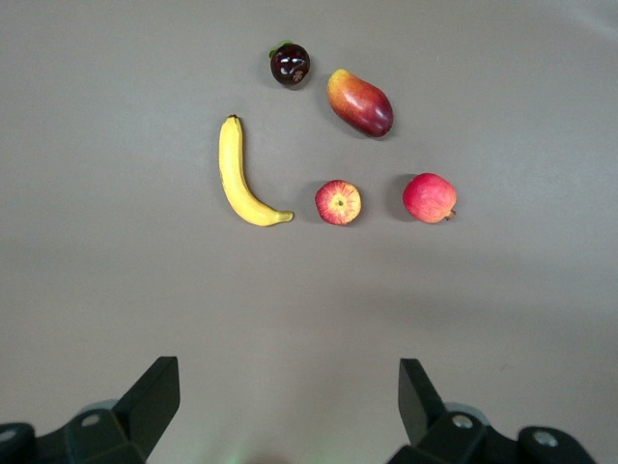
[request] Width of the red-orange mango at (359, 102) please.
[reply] approx. 2.6 inches
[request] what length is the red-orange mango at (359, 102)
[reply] approx. 4.7 inches
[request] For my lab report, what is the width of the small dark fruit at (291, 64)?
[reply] approx. 2.4 inches
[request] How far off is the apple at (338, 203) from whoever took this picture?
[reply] approx. 22.4 inches
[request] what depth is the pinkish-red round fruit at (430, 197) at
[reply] approx. 21.9 inches
